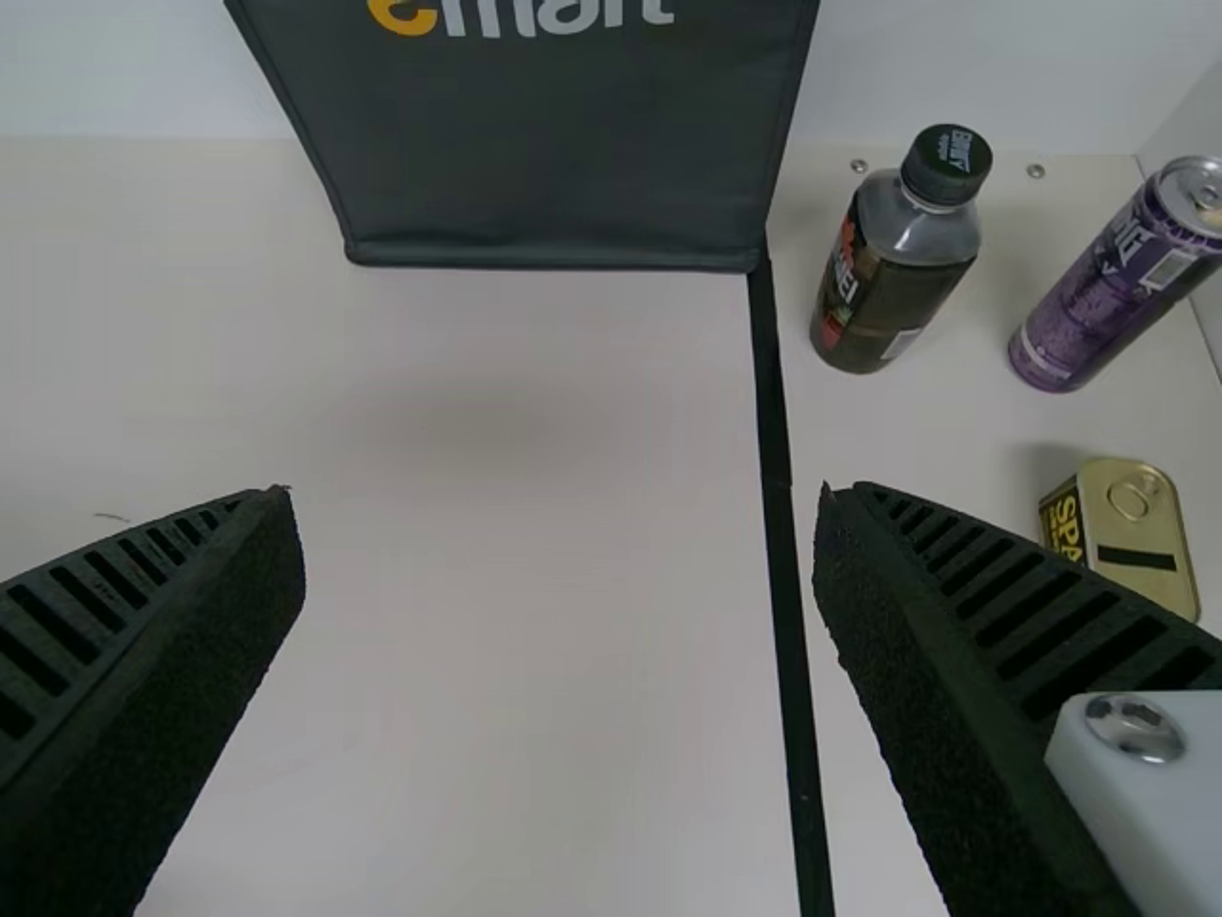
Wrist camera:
Q: distance from camera to the yellow tin, in mm?
A: About 415 millimeters
Q: The bottle width, in mm?
A: About 73 millimeters
